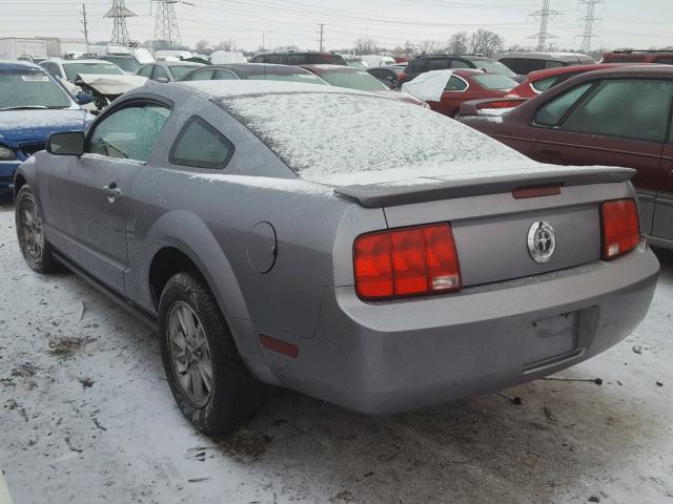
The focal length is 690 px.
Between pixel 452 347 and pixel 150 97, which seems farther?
pixel 150 97

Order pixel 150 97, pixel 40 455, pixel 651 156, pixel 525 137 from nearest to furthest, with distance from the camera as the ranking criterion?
pixel 40 455
pixel 150 97
pixel 651 156
pixel 525 137

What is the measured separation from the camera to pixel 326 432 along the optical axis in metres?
2.94

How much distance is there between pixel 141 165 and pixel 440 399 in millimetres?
1927

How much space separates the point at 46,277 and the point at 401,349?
142 inches

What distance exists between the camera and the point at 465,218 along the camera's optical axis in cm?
231

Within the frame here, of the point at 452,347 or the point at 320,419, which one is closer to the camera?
the point at 452,347

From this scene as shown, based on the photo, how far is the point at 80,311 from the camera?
169 inches

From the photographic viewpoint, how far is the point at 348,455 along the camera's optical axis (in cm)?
276

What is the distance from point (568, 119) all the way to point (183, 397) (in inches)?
154

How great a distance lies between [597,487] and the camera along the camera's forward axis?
8.34 ft

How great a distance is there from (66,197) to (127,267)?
3.32ft

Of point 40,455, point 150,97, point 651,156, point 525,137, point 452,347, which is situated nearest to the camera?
point 452,347

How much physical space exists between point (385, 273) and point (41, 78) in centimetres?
791

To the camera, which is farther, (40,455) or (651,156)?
(651,156)

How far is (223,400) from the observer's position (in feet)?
8.90

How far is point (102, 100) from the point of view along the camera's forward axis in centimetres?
1293

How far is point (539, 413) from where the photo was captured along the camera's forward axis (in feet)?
10.2

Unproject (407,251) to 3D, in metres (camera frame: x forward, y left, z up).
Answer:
(2.22, -0.23, 0.00)

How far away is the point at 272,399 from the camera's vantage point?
10.6ft

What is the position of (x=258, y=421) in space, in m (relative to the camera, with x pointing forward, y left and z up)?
(3.01, 0.34, -0.74)

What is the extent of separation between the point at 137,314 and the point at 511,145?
3659mm

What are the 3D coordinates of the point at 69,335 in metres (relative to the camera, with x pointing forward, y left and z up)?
(3.92, 1.51, -0.47)
